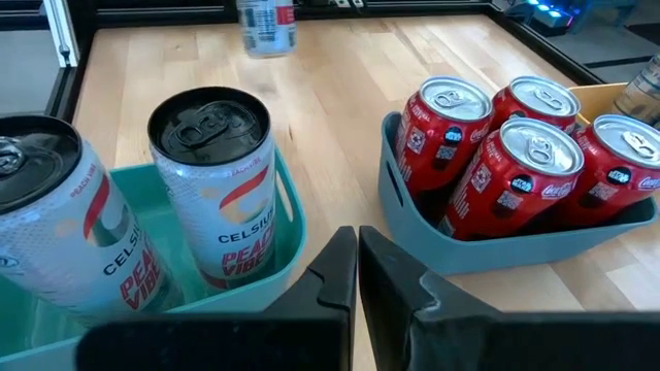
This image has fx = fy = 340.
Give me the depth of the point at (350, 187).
35 cm

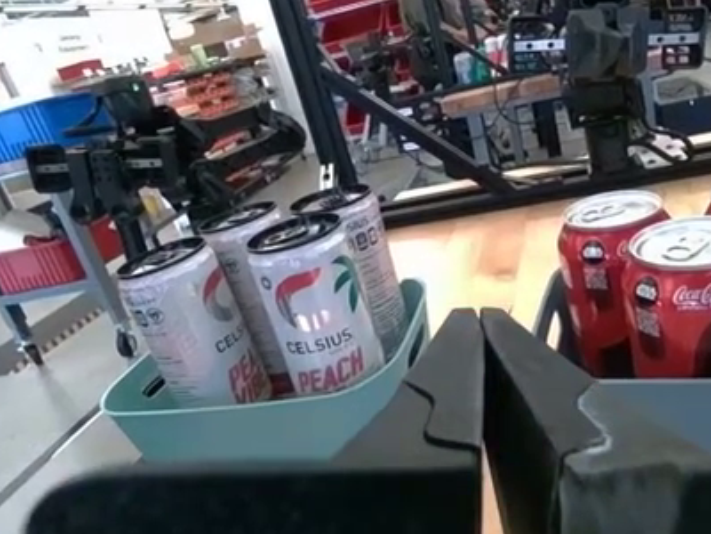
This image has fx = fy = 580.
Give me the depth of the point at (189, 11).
548 cm

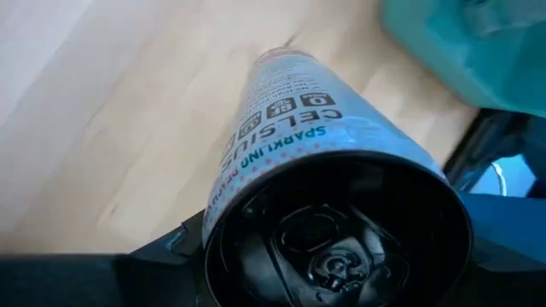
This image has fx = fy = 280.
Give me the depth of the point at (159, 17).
23 cm

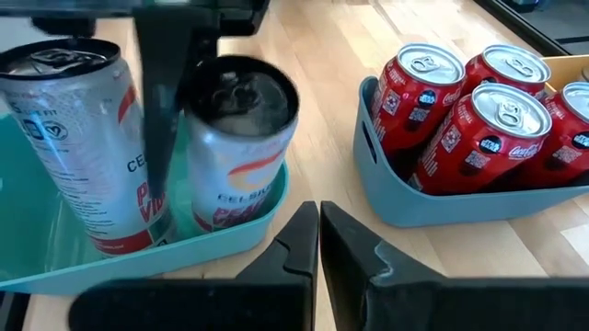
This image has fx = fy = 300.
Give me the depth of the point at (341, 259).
8 cm

